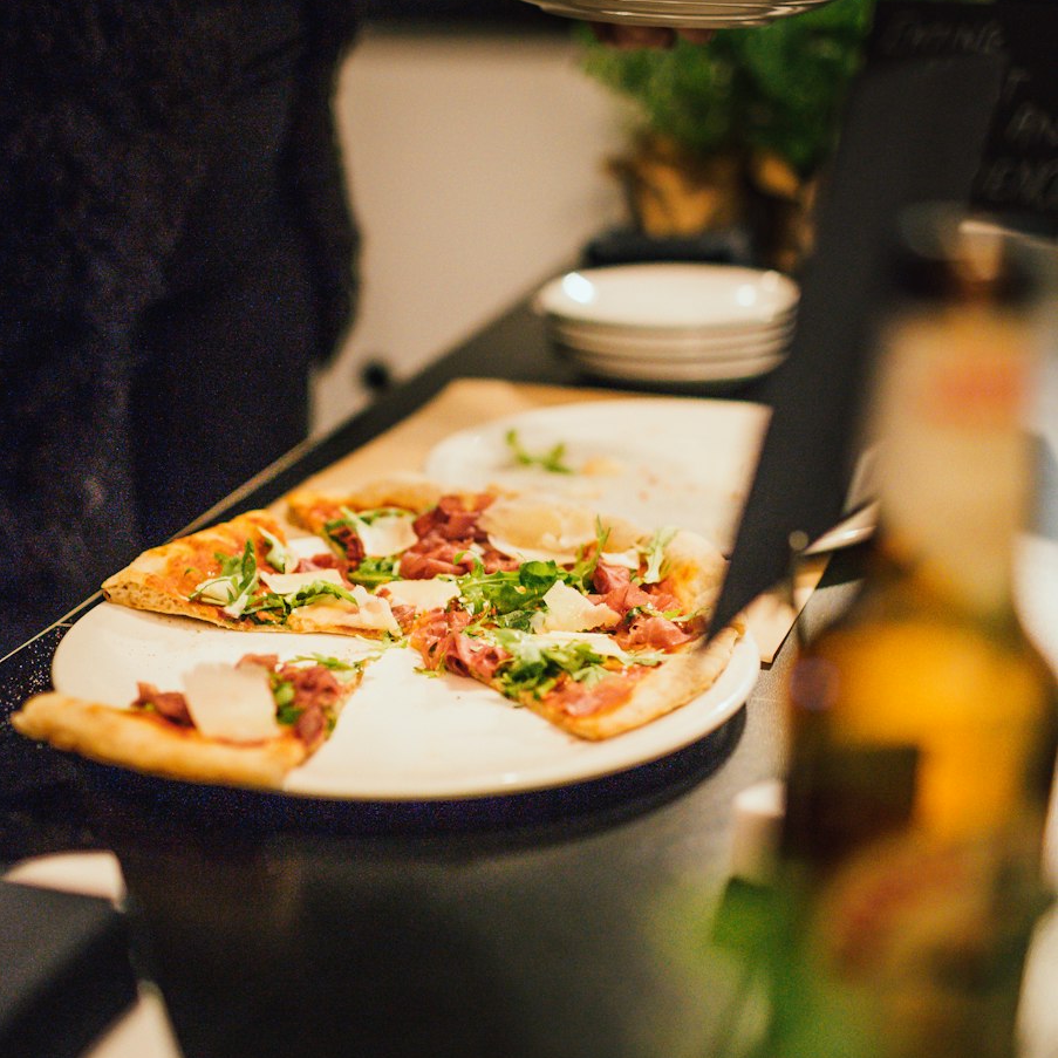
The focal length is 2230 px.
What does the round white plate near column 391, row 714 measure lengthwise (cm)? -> Best guess, 26.3 cm.
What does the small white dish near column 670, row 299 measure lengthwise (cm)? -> Best guess, 17.7 cm.
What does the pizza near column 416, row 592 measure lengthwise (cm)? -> Best guess, 31.7 cm.
